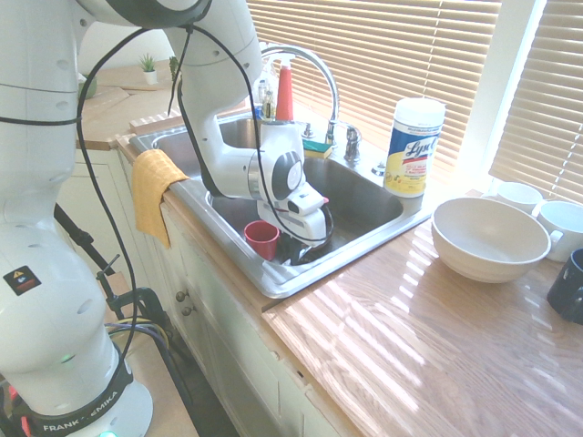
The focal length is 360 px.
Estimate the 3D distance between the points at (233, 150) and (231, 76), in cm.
21.9
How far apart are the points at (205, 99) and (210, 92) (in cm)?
2.2
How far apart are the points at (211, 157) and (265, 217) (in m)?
0.26
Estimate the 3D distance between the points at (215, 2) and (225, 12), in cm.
1.6
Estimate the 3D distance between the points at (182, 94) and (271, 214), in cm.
37.3
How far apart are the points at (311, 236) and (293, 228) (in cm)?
5.9
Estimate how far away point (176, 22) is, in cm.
31.8
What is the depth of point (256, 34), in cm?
45.9
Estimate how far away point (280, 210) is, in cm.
77.6
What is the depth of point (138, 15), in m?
0.30
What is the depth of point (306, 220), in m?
0.72
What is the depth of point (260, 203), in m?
0.85
